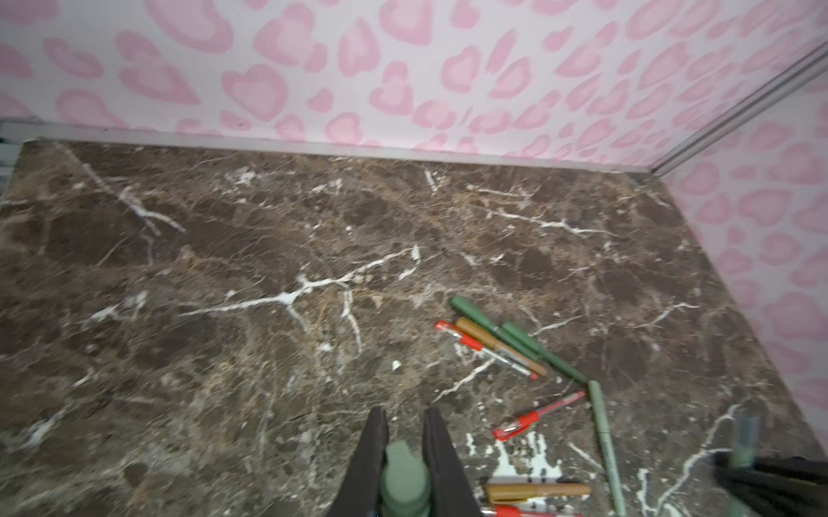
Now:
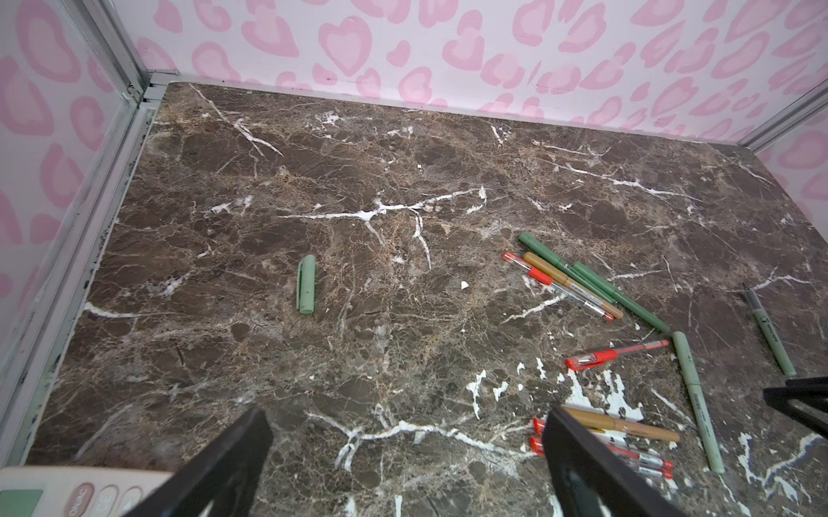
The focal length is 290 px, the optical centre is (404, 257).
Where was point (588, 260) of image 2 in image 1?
[516, 315]
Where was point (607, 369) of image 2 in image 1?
[531, 430]
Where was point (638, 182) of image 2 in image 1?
[563, 222]
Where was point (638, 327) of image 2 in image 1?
[559, 380]
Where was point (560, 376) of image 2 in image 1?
[489, 449]
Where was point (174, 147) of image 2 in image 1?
[35, 236]
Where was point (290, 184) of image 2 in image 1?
[195, 269]
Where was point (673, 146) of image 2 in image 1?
[595, 179]
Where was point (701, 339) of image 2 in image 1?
[612, 381]
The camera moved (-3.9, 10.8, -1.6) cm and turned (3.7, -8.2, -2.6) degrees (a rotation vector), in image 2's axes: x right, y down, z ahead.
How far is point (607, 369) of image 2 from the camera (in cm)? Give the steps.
Same point in image 1: (531, 430)
Lens distortion: small, but non-square pixels can throw off triangulation
Depth: about 33.3 cm
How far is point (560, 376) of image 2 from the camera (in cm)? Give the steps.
Same point in image 1: (489, 449)
Lens distortion: small, but non-square pixels can throw off triangulation
Depth: about 31.7 cm
